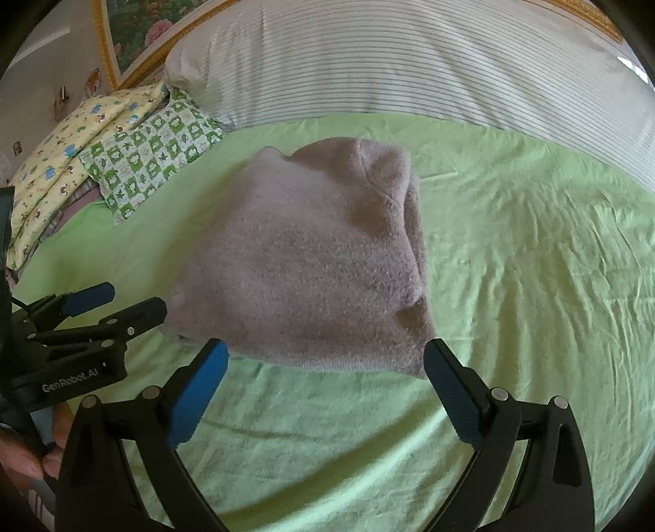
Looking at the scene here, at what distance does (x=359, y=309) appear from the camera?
0.505ft

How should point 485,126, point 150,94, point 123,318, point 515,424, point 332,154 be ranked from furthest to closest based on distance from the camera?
point 150,94, point 485,126, point 332,154, point 123,318, point 515,424

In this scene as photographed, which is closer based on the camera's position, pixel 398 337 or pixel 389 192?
pixel 398 337

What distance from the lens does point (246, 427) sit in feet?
0.498

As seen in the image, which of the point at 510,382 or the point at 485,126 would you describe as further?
the point at 485,126

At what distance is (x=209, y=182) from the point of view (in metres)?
0.409

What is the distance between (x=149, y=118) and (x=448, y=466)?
2.716 feet

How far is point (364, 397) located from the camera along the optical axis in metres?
0.159

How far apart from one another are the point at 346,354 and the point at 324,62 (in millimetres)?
483

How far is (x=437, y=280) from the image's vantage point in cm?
21.6

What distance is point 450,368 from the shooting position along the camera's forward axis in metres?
0.082

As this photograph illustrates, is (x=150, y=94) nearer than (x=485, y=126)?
No

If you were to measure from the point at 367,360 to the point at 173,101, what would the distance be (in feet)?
2.454

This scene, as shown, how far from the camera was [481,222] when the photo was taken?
257 millimetres

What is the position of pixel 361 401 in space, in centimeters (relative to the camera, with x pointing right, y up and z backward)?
(2.5, -9.0, -15.8)

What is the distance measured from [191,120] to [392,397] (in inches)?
27.07

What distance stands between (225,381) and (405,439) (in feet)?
0.463

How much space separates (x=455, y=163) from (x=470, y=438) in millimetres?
380

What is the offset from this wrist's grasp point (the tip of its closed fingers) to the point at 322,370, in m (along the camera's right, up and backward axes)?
(-0.003, -0.025, -0.021)

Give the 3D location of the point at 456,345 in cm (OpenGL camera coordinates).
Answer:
(10.2, -5.8, -17.4)

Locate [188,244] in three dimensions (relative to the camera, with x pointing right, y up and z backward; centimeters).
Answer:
(-19.0, 3.8, -31.1)

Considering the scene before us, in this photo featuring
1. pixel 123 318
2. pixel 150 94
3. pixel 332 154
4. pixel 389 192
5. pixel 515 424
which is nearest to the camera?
pixel 515 424

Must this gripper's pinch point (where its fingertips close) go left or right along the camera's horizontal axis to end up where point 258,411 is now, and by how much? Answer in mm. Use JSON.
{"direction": "left", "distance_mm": 51}

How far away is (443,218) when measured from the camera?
26.8 cm

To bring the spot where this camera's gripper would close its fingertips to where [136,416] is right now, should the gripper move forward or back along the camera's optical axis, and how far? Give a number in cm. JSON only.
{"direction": "back", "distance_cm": 7.9}

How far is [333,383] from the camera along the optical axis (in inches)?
6.66

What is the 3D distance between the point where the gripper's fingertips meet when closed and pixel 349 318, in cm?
2.7
